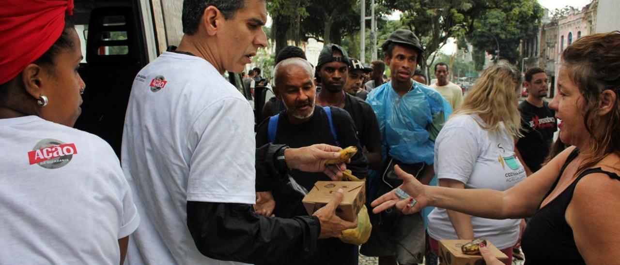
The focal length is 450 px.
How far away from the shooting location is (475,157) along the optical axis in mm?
2932

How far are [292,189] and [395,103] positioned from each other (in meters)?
1.69

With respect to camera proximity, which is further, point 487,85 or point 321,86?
point 321,86

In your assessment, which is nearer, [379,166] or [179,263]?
[179,263]

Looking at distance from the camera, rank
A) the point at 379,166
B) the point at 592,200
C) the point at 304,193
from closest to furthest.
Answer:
the point at 592,200, the point at 304,193, the point at 379,166

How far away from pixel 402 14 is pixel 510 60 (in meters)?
42.7

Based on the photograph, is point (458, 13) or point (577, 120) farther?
point (458, 13)

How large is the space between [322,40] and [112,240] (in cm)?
2483

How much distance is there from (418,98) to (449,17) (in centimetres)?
2176

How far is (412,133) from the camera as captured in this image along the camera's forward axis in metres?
3.80

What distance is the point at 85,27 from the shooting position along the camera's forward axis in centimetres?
532

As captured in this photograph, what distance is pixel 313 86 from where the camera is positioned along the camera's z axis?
3.06 metres

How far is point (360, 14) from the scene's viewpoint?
23312mm

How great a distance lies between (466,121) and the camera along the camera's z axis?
2.99 meters

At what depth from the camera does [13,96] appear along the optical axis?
1.17 meters

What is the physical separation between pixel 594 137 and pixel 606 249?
0.43 meters

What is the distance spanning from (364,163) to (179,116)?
5.32 feet

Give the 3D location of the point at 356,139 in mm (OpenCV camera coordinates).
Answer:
(308, 49, 2992)

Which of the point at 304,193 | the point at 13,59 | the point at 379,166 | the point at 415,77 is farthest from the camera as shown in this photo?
the point at 415,77

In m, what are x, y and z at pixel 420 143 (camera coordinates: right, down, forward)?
(0.93, 0.09, 3.83)

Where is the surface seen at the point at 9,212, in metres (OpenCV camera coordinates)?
(-0.70, 0.19, 1.05)

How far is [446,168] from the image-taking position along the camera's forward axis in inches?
114

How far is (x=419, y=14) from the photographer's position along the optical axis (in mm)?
23094
